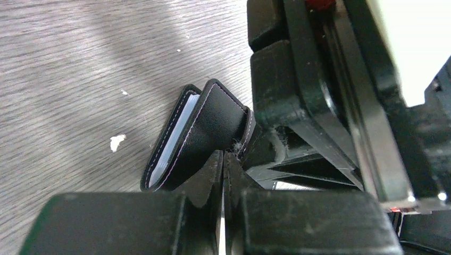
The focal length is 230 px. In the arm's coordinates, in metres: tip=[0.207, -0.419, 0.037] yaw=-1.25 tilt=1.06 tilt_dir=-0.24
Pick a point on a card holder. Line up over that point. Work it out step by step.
Card holder: at (210, 124)
Where the gripper would land: (221, 156)
Gap right in the picture ≈ -0.008 m
Gap up in the picture ≈ 0.021 m
Picture right, in the arm's axes = (cos(yaw), sin(yaw)) = (cos(-1.25), sin(-1.25)) = (0.315, -0.949)
Picture up, in the arm's axes = (-sin(yaw), cos(yaw)) = (0.949, 0.315)
Move = gap right · picture right + gap up · picture up = -0.008 · (0.315, -0.949) + 0.021 · (0.949, 0.315) = (0.017, 0.014) m
New position = tip + move = (0.207, -0.419) + (0.017, 0.014) = (0.224, -0.405) m
Length of the move = √(0.017² + 0.014²) = 0.022 m
Lined up before moving (within 0.02 m)? 0.022 ≥ 0.02, so no
